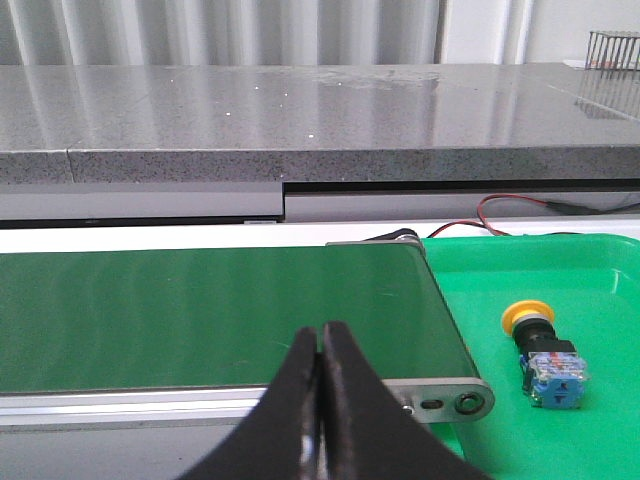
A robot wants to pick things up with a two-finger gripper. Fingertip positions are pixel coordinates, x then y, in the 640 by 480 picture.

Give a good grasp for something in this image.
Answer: [[489, 329], [600, 401]]

